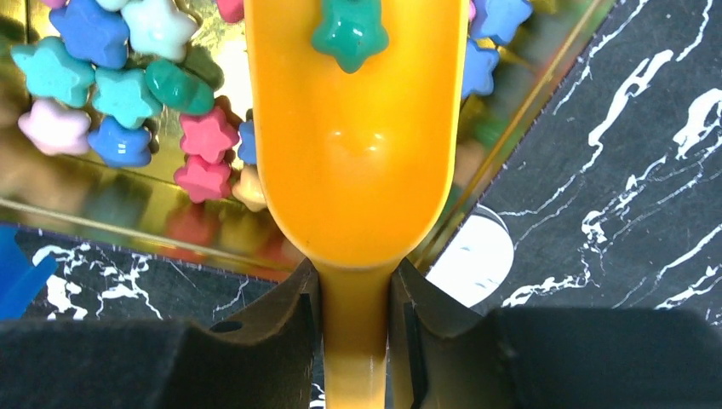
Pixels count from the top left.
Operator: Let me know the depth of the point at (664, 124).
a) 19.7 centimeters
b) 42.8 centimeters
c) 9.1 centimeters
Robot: a)
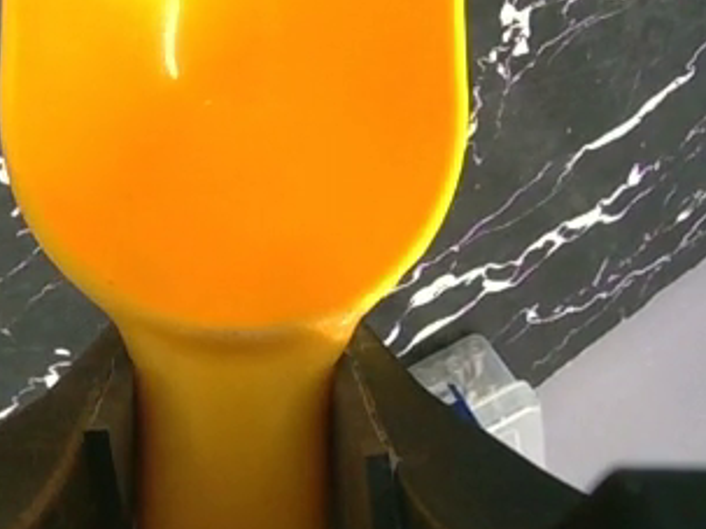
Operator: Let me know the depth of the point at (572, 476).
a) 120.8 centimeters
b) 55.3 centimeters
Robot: b)
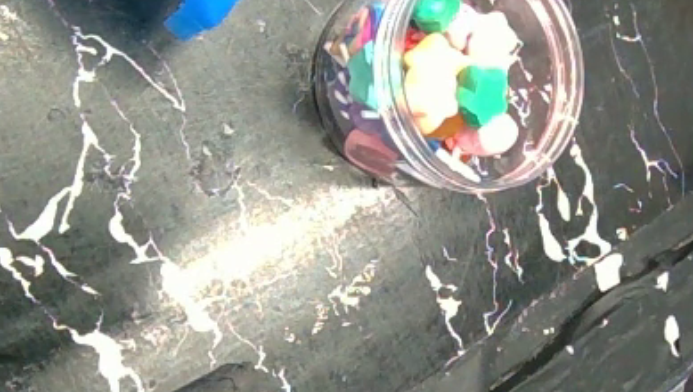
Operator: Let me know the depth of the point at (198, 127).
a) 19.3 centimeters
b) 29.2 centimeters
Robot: b)
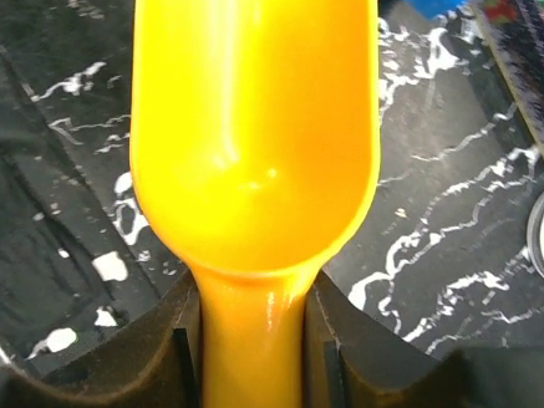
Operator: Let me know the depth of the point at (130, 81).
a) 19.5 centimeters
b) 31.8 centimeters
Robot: b)
